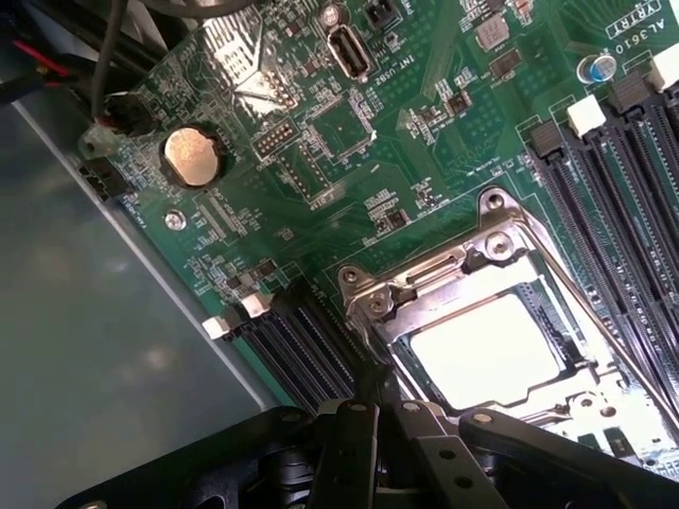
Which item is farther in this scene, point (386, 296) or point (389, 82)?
point (386, 296)

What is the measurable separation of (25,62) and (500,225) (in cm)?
15.3

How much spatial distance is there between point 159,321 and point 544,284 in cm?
14.4

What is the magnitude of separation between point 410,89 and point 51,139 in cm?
12.7

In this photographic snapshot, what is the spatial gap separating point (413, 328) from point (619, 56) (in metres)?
0.10

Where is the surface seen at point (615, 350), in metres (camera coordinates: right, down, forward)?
(0.096, 0.032, 0.143)

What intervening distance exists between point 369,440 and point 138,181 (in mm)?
125

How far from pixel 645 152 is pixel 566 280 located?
0.136ft

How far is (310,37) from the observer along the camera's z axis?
0.409ft

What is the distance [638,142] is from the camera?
0.376ft

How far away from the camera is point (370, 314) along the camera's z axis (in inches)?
5.99

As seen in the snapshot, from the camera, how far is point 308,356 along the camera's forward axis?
0.17m

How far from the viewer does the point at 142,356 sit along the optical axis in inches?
6.90

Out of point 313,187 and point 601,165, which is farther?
point 313,187

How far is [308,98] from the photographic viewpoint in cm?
13.2

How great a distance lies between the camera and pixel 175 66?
136 mm

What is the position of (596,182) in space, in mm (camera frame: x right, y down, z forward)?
(76, -23, 122)

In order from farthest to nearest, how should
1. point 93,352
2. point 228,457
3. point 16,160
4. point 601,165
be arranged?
1. point 93,352
2. point 16,160
3. point 601,165
4. point 228,457

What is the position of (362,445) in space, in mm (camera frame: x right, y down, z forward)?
(5, 40, 89)

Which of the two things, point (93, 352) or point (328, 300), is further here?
point (93, 352)

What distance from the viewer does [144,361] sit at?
17.6 cm

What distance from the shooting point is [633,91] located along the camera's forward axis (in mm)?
99

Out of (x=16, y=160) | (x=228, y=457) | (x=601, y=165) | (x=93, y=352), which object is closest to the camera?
(x=228, y=457)
